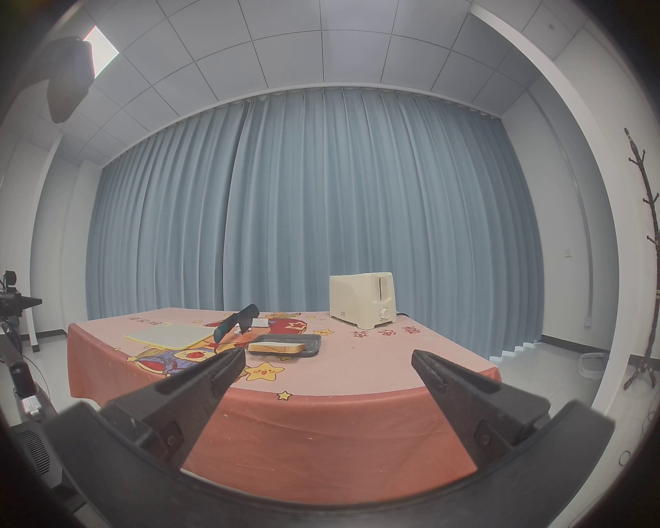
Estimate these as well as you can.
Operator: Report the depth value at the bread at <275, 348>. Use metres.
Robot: About 0.295 metres
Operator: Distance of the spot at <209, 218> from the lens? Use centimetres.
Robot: About 130.3 centimetres
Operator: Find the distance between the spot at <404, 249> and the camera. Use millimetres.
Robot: About 1272 millimetres
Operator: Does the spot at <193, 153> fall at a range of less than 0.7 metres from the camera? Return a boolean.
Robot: False
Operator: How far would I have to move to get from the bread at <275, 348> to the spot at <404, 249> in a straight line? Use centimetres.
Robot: About 120.3 centimetres
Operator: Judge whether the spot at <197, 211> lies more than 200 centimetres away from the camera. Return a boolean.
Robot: False
